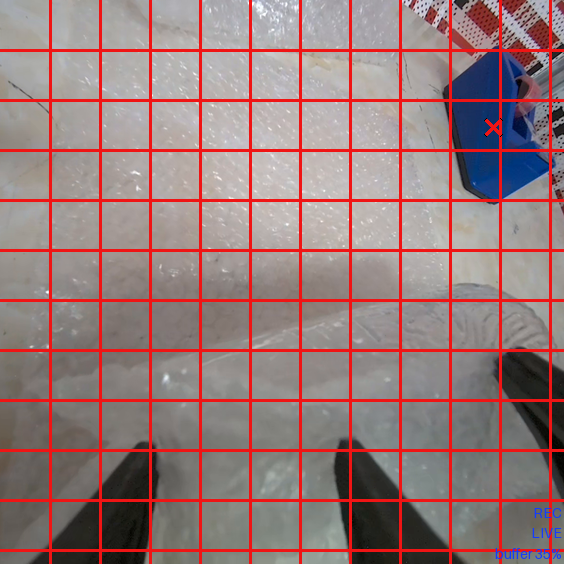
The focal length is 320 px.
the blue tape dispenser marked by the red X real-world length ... 158 millimeters
